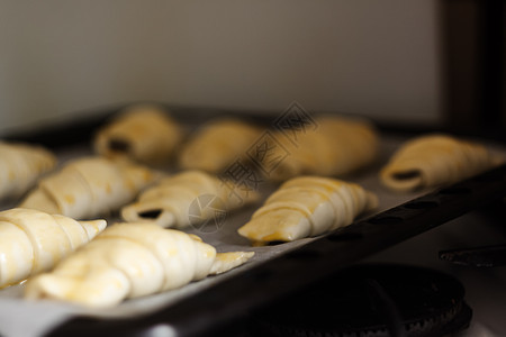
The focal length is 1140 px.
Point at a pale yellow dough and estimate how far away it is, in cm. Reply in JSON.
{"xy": [130, 265], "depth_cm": 54.7}
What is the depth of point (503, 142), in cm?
80.8
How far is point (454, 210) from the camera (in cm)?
61.9
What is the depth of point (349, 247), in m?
0.566
